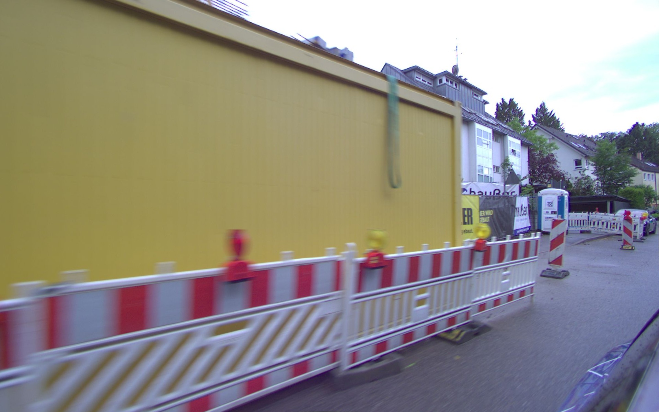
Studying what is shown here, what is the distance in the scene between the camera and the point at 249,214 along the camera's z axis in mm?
2634

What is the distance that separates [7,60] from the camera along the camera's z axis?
1751 mm

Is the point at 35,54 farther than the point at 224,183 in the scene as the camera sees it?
No

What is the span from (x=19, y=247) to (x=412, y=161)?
3495 mm

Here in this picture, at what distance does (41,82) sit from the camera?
1.83 m

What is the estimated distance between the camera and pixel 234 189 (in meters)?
2.57

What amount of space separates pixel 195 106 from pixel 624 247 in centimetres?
1592

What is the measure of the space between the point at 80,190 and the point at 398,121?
3.01 metres

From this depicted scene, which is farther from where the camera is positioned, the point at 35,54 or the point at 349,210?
the point at 349,210

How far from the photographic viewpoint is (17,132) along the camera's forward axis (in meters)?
1.78

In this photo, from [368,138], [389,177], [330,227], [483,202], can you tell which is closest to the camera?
[330,227]

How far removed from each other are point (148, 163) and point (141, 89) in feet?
1.47

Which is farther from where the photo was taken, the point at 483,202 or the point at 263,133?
the point at 483,202

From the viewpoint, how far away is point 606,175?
38256mm

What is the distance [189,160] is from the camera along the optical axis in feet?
7.76

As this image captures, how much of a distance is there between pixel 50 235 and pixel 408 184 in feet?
10.6

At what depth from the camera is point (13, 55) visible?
5.78 ft

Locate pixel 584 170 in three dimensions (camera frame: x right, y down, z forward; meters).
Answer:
(30.95, -3.58, 40.66)

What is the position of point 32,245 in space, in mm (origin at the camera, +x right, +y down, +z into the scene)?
(-1549, 223, 1806)

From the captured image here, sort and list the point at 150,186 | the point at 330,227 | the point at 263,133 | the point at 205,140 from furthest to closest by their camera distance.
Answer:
1. the point at 330,227
2. the point at 263,133
3. the point at 205,140
4. the point at 150,186

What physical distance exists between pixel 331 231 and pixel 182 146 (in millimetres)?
1454

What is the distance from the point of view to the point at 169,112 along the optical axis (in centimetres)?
227

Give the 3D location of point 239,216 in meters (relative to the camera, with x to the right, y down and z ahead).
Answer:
(-0.65, 0.11, 2.59)
